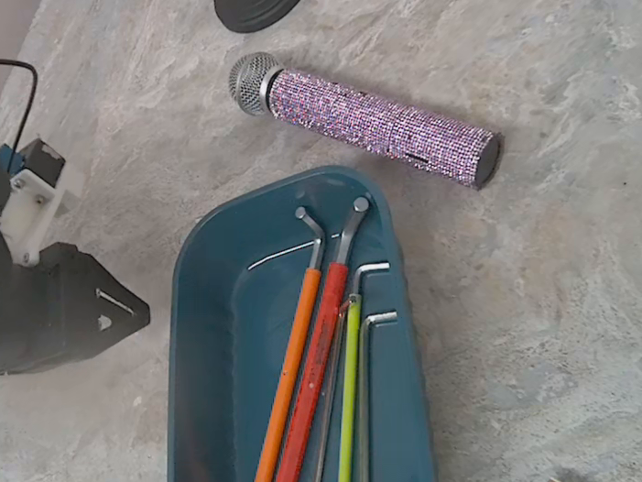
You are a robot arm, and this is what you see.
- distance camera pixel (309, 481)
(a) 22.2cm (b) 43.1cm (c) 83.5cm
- (b) 43.1cm
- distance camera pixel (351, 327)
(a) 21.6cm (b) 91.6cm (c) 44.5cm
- (c) 44.5cm
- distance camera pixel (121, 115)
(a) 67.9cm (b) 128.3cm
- (a) 67.9cm
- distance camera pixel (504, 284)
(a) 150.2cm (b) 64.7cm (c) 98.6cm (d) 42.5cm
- (d) 42.5cm
